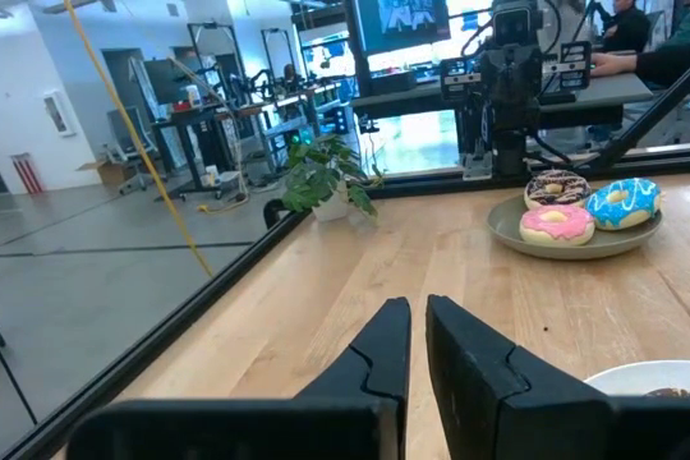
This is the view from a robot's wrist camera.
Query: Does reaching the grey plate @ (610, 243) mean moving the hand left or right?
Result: right
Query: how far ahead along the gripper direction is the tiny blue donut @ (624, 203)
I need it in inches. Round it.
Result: 14 inches
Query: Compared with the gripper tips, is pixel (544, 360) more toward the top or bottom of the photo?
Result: bottom
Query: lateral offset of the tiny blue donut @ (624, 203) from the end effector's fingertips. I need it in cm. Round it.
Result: 27 centimetres to the right
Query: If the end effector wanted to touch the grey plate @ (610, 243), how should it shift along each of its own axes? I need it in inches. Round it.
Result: 9 inches to the right / 4 inches down / 12 inches forward
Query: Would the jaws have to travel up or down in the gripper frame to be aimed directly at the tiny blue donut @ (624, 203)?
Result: down
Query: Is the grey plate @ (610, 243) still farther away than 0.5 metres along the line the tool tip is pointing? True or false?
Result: false
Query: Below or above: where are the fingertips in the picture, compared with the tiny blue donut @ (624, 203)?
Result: below
